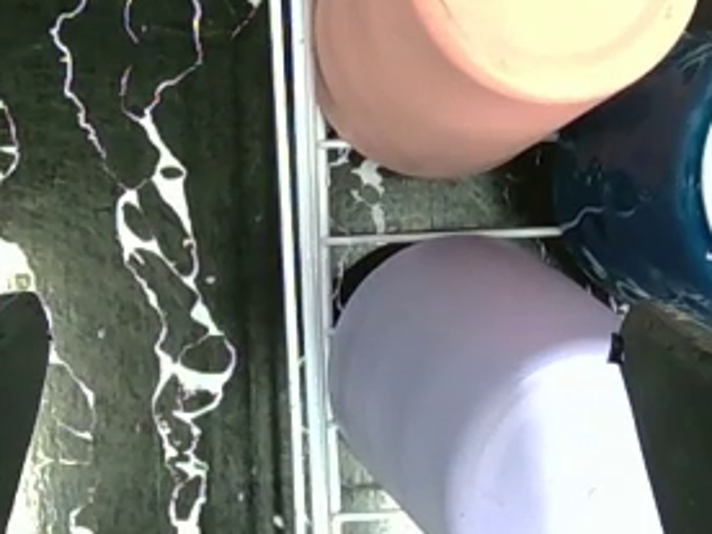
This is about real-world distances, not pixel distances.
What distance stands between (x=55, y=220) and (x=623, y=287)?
0.592ft

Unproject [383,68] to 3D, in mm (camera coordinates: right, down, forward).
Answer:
(6, -45, 225)

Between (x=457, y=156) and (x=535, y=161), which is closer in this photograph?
(x=457, y=156)

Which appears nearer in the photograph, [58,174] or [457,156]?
[457,156]

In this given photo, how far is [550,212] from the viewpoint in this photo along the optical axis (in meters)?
0.35

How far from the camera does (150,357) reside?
333 mm

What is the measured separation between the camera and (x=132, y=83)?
0.33 m

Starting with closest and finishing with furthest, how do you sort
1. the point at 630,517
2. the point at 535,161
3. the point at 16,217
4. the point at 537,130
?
the point at 630,517
the point at 537,130
the point at 16,217
the point at 535,161

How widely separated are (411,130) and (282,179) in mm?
86

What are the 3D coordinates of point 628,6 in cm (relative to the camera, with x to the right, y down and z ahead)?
(5.2, -5.0, 19.0)

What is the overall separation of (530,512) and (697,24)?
0.23 m

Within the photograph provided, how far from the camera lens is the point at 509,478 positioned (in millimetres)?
196

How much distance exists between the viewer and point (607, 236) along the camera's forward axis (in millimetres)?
287

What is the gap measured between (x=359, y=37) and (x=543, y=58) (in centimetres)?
5.7

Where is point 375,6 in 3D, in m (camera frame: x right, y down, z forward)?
(0.004, -0.056, 0.213)

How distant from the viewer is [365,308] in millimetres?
299

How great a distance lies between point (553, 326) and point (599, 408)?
0.85 inches

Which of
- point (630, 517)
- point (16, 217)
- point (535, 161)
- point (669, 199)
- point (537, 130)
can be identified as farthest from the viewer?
point (535, 161)

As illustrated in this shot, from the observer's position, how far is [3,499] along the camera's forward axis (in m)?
0.14

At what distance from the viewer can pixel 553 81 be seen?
7.49 inches

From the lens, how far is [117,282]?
1.085 ft

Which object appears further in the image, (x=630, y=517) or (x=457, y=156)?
(x=457, y=156)

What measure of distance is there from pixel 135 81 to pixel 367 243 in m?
0.09
